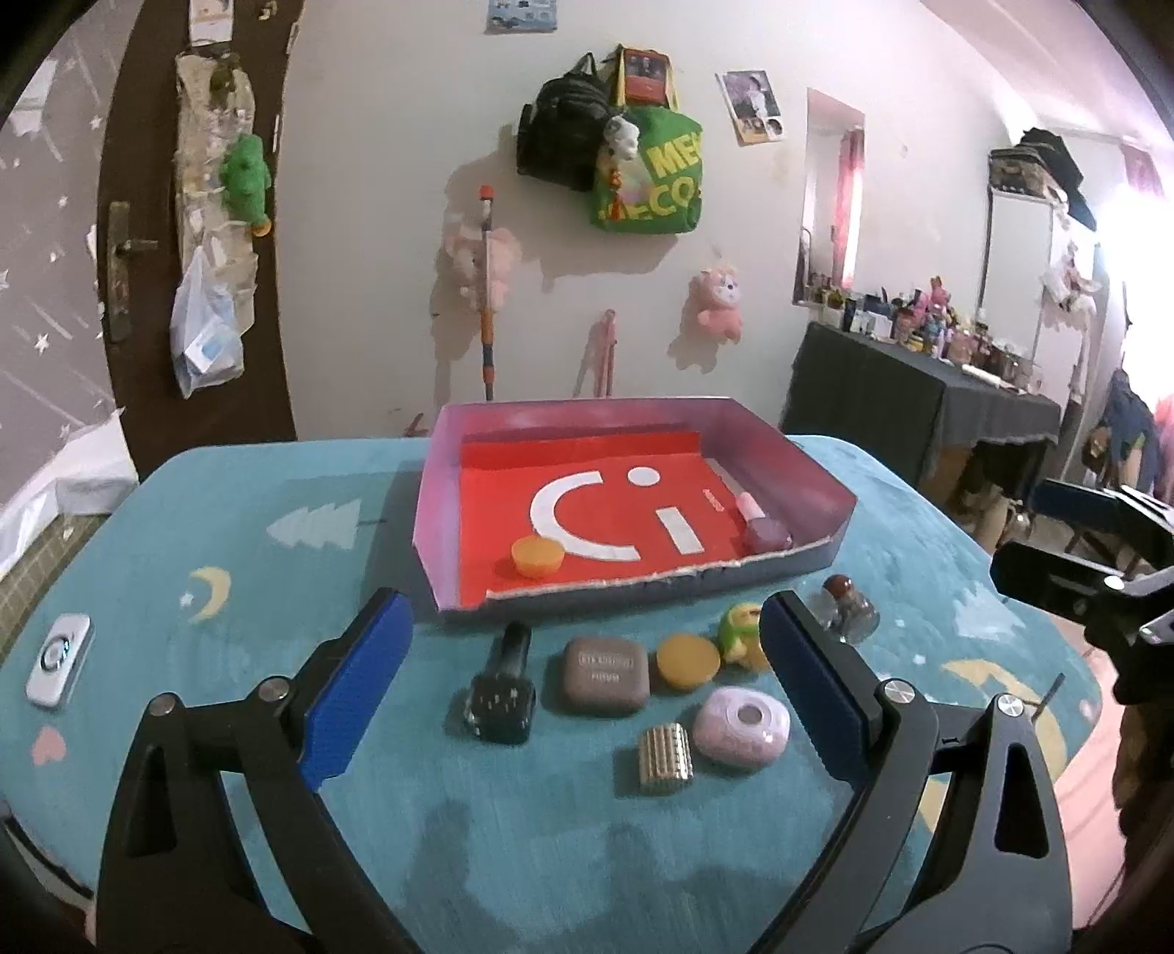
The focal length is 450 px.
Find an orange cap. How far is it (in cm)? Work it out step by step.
Location: (538, 555)
Endpoints: (511, 557), (563, 557)
Size in pixels = 563 - 511 = 52 px
Actual size ≈ 3.6 cm
Depth = focal length · actual size / size in pixels = 450 · 3.6 / 52 = 31.2 cm
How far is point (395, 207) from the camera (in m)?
1.075
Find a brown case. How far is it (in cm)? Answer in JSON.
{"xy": [606, 674], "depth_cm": 22.5}
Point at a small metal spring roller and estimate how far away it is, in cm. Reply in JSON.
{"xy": [665, 756], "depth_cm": 17.5}
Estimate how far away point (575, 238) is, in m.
1.224
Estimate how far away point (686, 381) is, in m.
1.515
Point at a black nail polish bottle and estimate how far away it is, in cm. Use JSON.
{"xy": [503, 687], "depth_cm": 21.2}
